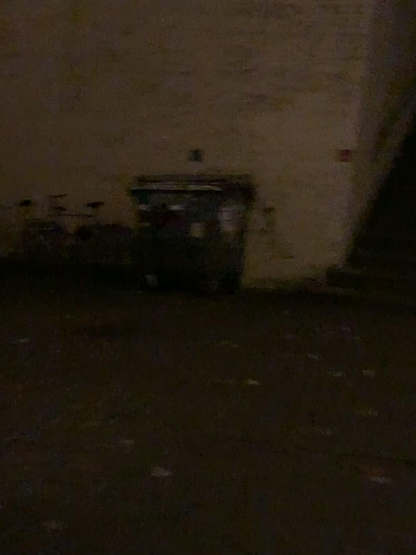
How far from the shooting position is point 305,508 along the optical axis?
2.91 metres

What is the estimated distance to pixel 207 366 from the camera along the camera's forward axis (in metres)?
4.91

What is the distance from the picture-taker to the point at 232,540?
2.60 m

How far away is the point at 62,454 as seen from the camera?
335 centimetres

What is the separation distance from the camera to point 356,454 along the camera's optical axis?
11.6ft

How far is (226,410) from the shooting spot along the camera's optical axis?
4.11 meters

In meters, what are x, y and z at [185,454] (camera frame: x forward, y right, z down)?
(3.44, -0.12, 0.91)

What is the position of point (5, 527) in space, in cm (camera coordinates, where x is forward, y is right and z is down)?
(261, -79, 98)

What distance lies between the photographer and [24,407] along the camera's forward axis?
13.0 feet

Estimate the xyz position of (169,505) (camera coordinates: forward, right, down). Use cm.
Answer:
(286, -16, 98)

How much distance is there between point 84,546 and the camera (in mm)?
2494

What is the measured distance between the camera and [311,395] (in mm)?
4409
